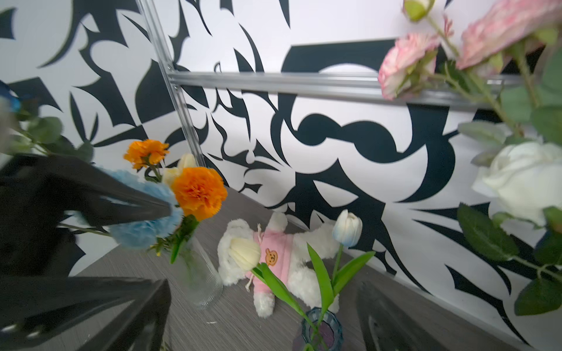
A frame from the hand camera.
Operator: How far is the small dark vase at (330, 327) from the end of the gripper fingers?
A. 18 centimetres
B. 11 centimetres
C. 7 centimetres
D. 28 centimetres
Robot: D.
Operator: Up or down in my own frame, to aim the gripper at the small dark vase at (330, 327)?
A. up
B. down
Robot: B.
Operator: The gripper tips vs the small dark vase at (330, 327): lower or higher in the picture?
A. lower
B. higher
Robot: B.
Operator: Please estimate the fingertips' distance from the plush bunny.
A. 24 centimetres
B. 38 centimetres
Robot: B.
